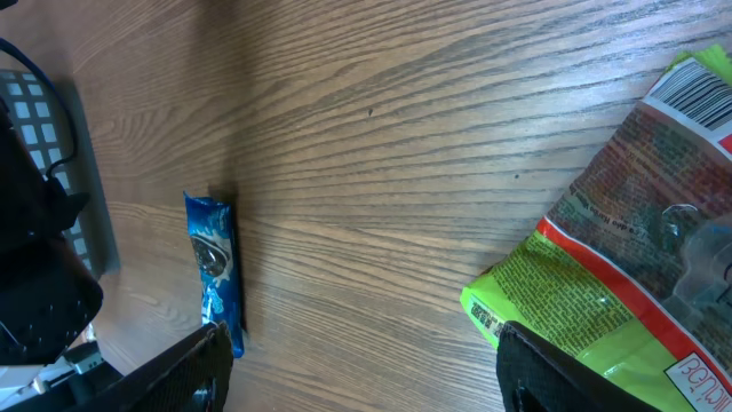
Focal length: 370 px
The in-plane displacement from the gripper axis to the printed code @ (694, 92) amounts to 4.8in to the right and 2.1in up.
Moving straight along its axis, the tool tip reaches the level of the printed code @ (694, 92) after 2.7in.
